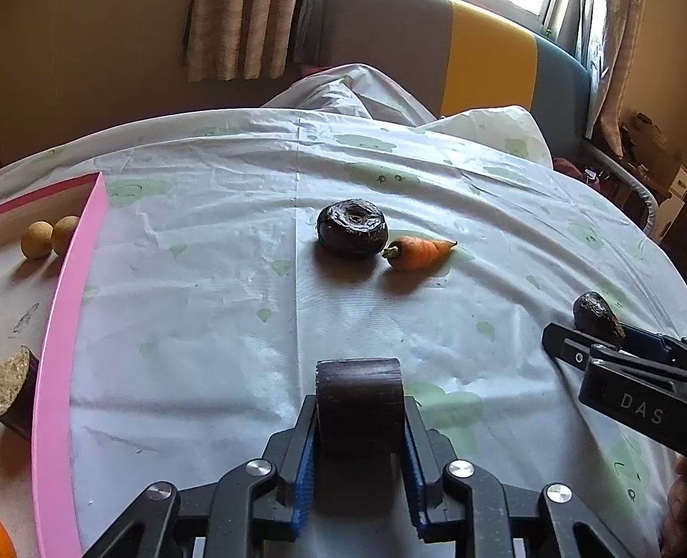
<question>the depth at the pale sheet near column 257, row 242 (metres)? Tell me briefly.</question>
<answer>The camera is 0.197 m from the pale sheet near column 257, row 242.</answer>
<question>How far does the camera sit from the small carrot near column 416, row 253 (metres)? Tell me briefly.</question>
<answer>Looks like 0.185 m.</answer>
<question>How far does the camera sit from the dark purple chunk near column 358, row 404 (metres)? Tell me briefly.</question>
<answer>The depth is 0.094 m.</answer>
